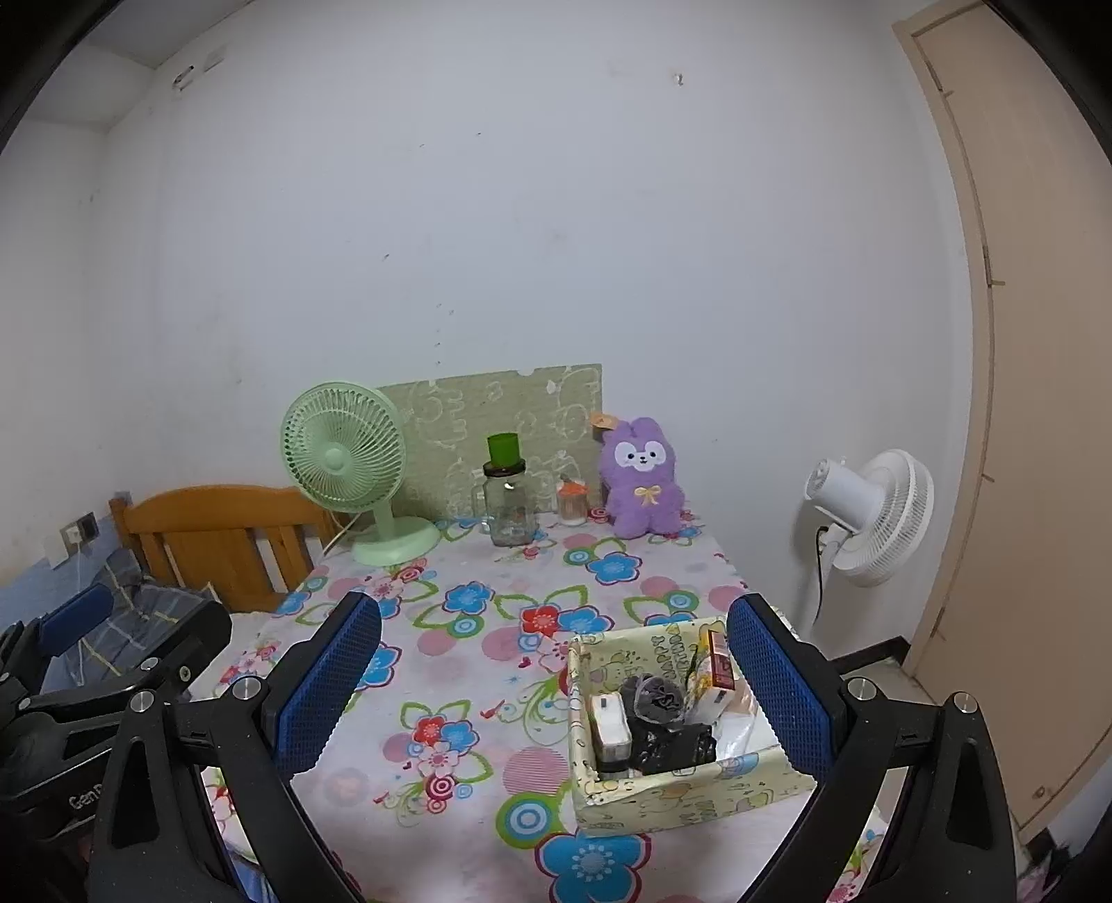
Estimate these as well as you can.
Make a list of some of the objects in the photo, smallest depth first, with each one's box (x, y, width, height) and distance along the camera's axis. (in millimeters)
small white box: [590, 693, 42, 70]; 267 mm
green electric fan: [281, 382, 159, 184]; 582 mm
white electric fan: [804, 449, 130, 144]; 640 mm
small glass container: [473, 433, 64, 114]; 710 mm
purple plush toy: [599, 417, 86, 122]; 725 mm
small glass container: [556, 477, 33, 50]; 775 mm
wooden headboard: [110, 486, 227, 125]; 854 mm

